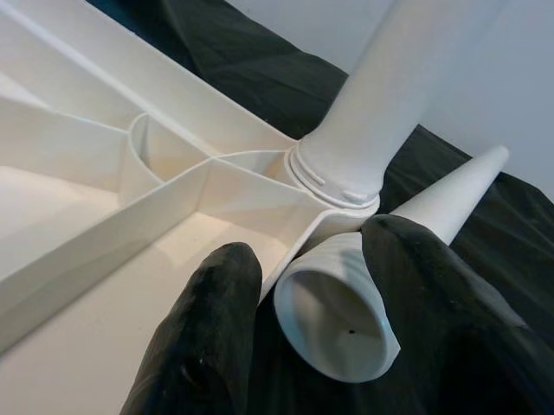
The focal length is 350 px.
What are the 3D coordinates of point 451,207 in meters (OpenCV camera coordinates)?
(0.109, 0.003, 0.221)

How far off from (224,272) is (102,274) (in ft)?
0.201

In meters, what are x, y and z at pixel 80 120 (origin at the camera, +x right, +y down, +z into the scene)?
(-0.079, -0.033, 0.139)

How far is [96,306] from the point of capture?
11.0cm

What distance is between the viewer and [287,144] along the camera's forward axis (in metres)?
0.191

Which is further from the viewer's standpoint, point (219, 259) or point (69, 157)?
point (69, 157)

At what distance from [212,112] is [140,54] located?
0.048 metres

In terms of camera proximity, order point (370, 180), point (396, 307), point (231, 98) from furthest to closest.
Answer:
point (231, 98) → point (370, 180) → point (396, 307)

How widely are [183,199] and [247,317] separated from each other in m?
0.086

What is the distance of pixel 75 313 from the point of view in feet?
0.346

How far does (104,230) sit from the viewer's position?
116 millimetres

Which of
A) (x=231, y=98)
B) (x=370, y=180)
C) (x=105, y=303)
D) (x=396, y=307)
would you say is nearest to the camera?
(x=396, y=307)

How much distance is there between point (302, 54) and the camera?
0.459m

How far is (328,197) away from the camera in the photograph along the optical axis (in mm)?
160

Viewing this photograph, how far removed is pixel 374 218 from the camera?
4.01 inches

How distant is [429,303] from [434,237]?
0.058 feet

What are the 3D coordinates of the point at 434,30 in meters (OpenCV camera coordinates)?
(0.056, -0.063, 0.127)

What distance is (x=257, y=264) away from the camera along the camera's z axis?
0.327 ft

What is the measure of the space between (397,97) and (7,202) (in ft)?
0.503

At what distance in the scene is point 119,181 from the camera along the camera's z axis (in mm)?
147

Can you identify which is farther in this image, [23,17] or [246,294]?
[23,17]

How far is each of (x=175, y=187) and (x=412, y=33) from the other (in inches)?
4.25

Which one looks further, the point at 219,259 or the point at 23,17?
the point at 23,17
